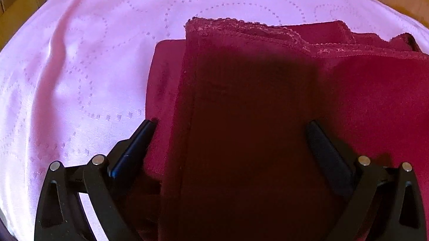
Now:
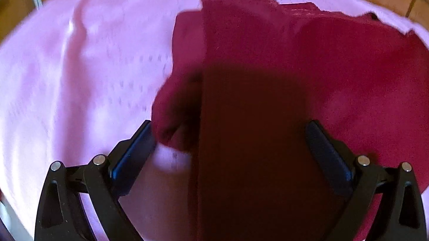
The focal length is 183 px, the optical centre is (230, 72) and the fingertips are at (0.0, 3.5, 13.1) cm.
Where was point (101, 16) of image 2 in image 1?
[83, 32]
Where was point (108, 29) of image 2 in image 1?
[85, 53]
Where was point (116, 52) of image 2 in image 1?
[87, 89]
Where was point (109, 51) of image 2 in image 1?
[81, 86]
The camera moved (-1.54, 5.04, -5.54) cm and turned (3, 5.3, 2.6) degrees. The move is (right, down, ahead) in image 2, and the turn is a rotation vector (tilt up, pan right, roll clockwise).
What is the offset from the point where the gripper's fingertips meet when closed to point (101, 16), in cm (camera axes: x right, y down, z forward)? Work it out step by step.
In image 1: (83, 32)
Lens distortion: too large to triangulate
Estimated depth: about 22.1 cm
Right of the camera: about -20.0 cm
Down from the camera: about -8.8 cm
From the fingertips = (right, down, depth) - fingertips = (-20.0, -8.8, 22.1) - (0.0, 3.5, 13.1) = (-20.0, -12.3, 9.0) cm
Would the fingertips close on that exact spot? no
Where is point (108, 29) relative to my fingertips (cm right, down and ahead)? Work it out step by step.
In image 1: (85, 53)
Lens distortion: too large to triangulate
Estimated depth: about 19.9 cm
Right of the camera: about -16.4 cm
Down from the camera: about -5.8 cm
From the fingertips = (right, down, depth) - fingertips = (-16.4, -5.8, 19.9) - (0.0, 3.5, 13.1) = (-16.4, -9.3, 6.8) cm
Would the fingertips close on that exact spot? no
